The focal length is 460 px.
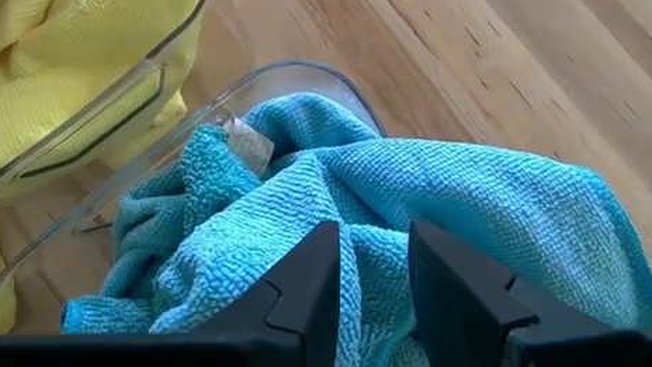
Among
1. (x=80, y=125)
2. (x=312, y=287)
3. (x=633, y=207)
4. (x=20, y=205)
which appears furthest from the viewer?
(x=20, y=205)

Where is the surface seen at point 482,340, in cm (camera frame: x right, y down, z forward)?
(2.3, 2.3, 6.7)

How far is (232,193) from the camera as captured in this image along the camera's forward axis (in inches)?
6.85

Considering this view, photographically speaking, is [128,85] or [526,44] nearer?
[128,85]

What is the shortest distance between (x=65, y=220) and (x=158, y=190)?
13.0 cm

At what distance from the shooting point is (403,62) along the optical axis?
0.893ft

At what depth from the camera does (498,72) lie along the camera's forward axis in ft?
0.872

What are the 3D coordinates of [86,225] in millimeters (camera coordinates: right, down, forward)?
(-147, 26, 284)

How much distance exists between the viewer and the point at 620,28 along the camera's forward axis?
0.260 metres

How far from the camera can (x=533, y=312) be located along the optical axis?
0.207 feet

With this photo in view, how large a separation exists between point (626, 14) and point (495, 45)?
3.12 inches

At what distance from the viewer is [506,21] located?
26.7 cm

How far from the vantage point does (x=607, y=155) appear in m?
0.257

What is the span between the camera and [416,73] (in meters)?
0.271

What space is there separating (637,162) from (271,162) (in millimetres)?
211

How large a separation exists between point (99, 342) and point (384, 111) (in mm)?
248

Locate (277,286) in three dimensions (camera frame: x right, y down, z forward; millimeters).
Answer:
(-8, 16, 72)

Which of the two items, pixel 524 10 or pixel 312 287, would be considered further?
pixel 524 10

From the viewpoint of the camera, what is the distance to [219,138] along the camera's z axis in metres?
0.184

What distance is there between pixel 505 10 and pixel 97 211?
278 millimetres

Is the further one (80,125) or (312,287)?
(80,125)

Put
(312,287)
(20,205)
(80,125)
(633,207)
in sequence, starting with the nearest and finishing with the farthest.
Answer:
1. (312,287)
2. (80,125)
3. (633,207)
4. (20,205)
